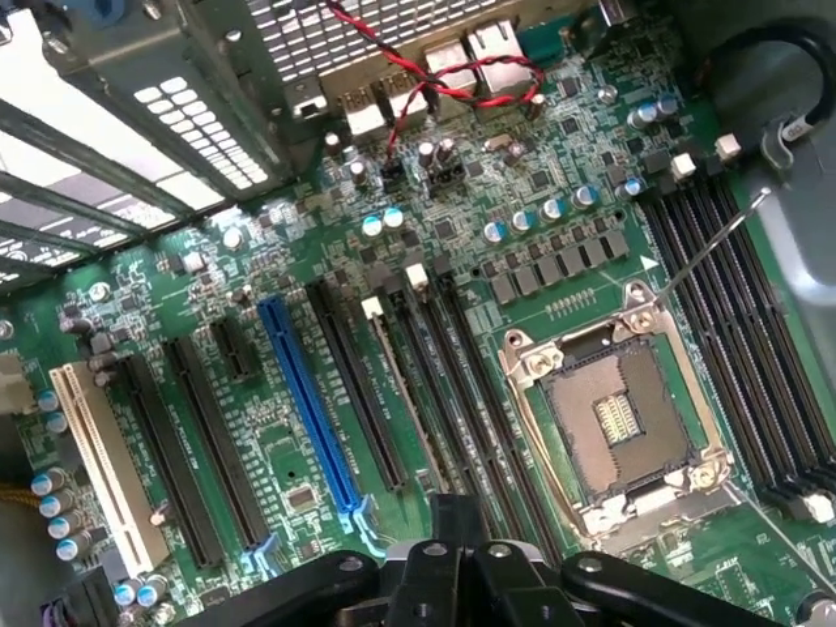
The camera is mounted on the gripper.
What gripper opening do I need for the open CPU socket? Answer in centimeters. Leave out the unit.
7.7
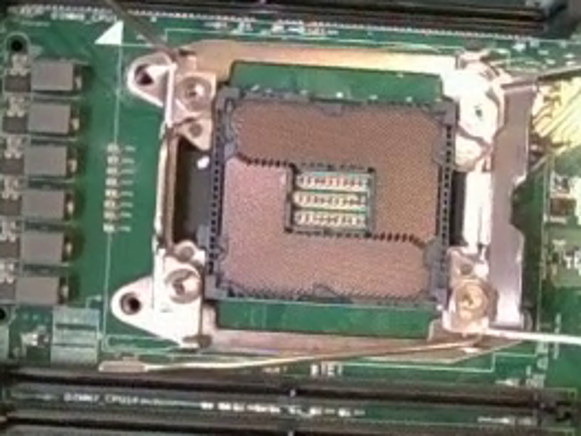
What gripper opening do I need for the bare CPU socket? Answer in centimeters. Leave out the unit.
5.6
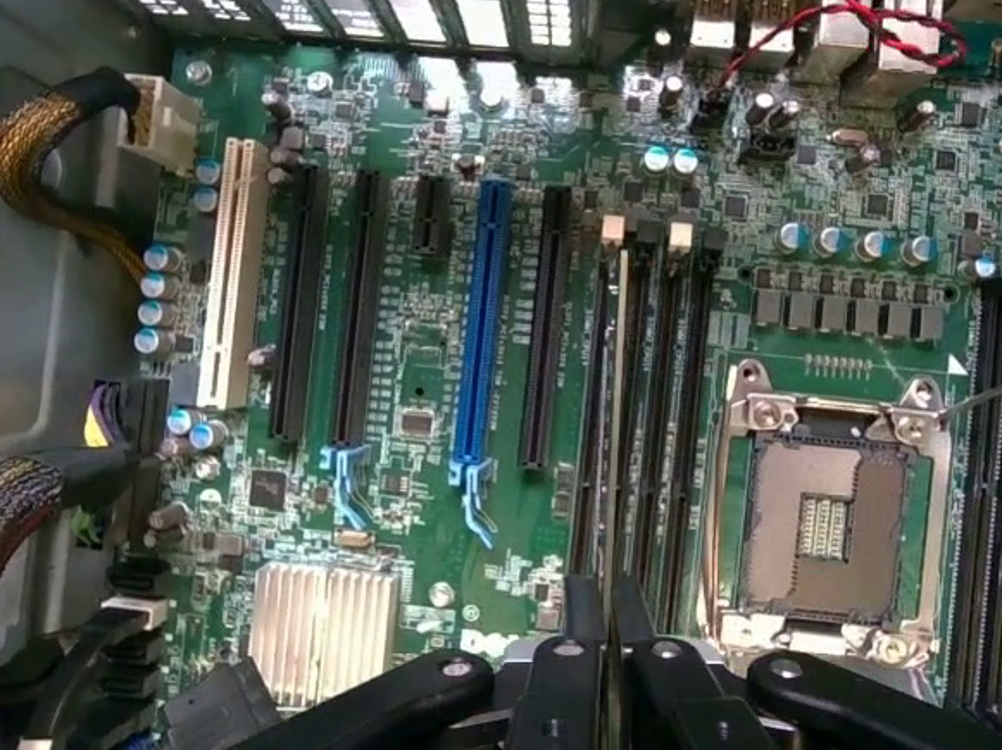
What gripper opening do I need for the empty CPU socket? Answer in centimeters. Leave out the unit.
4.8
